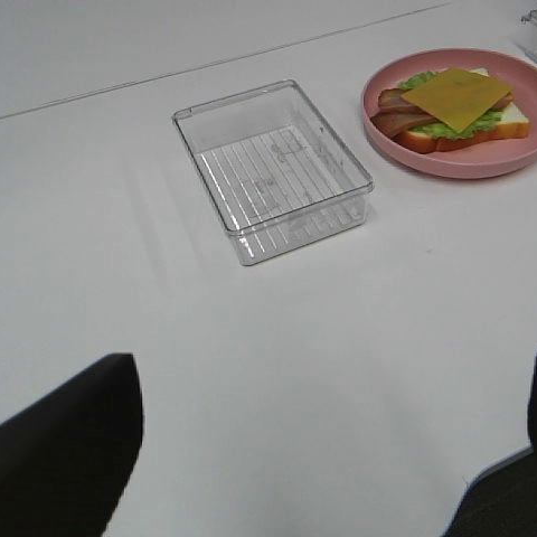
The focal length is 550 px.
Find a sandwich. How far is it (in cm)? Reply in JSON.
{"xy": [452, 109], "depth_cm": 55.8}
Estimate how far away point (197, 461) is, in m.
0.366
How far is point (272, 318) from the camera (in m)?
0.441
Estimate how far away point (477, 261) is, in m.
0.472
